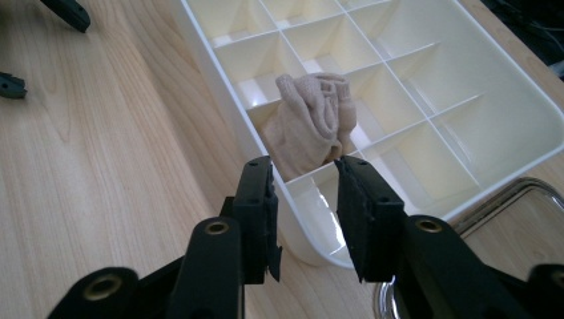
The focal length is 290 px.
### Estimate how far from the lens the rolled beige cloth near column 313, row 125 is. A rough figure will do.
about 164 millimeters

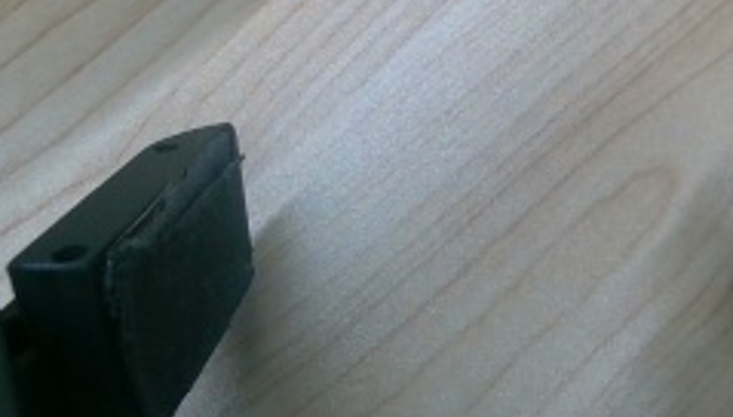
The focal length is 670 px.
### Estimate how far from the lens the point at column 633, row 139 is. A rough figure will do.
about 105 millimeters

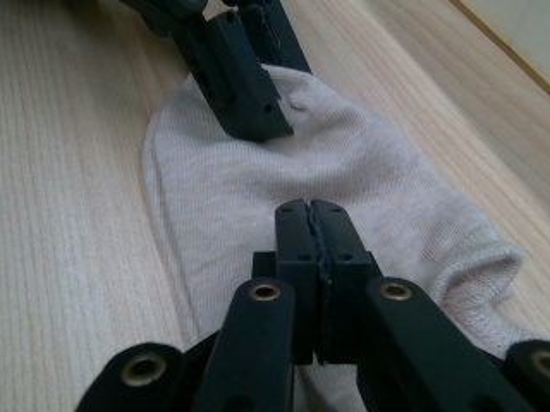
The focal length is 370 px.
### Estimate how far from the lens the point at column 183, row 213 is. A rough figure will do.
about 106 millimeters

